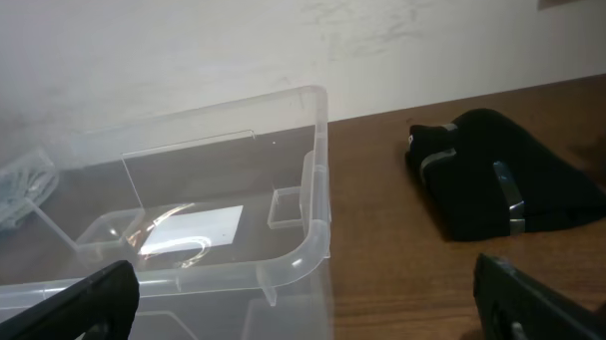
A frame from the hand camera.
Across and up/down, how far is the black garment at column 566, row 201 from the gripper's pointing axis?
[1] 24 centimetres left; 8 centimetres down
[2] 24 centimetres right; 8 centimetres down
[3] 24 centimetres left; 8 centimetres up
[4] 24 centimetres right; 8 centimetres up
[2]
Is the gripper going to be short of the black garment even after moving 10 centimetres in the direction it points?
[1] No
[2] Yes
[2]
